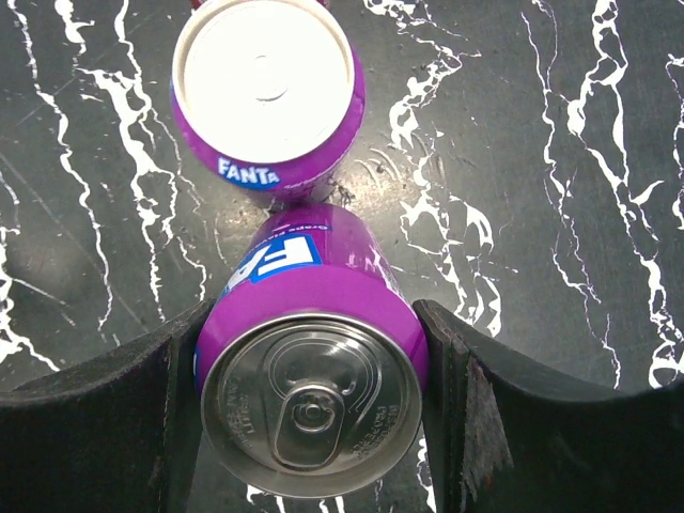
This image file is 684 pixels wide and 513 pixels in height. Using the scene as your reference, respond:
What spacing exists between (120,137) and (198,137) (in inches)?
5.33

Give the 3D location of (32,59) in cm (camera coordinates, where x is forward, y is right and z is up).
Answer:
(22.9, -17.1, 11.1)

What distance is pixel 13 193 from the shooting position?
230 millimetres

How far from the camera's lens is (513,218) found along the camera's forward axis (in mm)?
250

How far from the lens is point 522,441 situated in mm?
31

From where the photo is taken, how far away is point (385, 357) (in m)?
0.092

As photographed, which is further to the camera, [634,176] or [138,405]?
[634,176]

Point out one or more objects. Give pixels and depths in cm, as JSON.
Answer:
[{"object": "upright purple Fanta can", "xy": [315, 374], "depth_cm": 10.0}]

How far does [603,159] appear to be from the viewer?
253 mm

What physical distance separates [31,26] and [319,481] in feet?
0.904

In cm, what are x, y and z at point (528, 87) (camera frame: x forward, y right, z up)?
(24.9, 11.1, 10.4)

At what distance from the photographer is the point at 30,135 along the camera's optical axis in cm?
23.0

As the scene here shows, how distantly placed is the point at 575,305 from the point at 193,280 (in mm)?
227

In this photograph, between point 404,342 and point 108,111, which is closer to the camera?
point 404,342

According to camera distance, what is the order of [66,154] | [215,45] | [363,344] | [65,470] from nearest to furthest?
[65,470], [363,344], [215,45], [66,154]

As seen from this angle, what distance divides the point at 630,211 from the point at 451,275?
119 millimetres

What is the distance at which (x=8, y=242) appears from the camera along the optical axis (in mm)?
230

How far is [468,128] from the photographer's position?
0.810 feet
